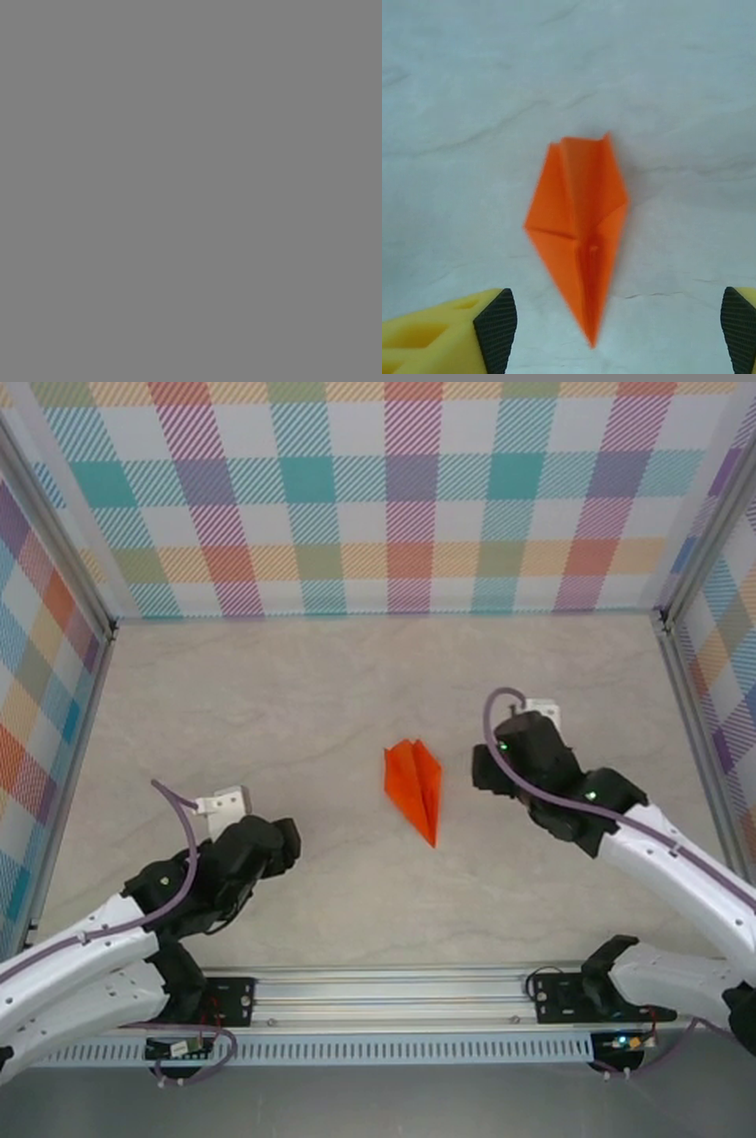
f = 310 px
> After a 0.2m push forward along its pointing axis, is the end effector still shy of the paper plane located at (579, 235)? Answer yes or no.
no
> How far across, left or right, is the paper plane located at (579, 235) from the jaws? Measure in m. Digits only. Count left as positive.
+0.032
